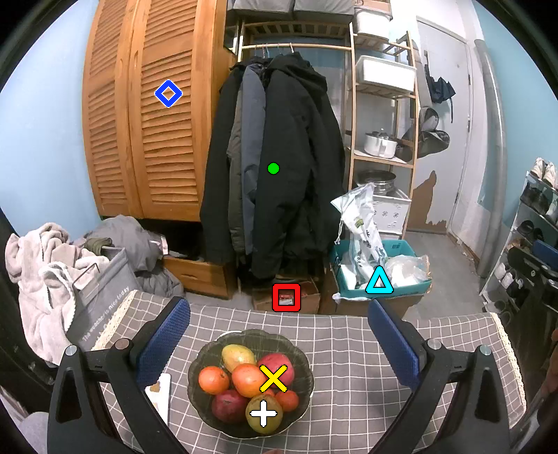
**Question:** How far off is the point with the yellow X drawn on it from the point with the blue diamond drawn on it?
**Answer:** approx. 0.880 m

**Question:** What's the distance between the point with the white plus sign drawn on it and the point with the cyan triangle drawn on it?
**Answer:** approx. 0.581 m

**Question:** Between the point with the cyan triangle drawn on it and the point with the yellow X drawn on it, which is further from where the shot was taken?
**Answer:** the point with the cyan triangle drawn on it

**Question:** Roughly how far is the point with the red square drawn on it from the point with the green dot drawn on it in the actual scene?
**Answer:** approx. 0.521 m

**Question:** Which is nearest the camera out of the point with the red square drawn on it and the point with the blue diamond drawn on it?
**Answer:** the point with the blue diamond drawn on it

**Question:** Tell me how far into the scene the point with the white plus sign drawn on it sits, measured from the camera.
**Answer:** approx. 0.242 m

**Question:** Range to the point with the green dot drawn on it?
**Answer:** approx. 0.585 m

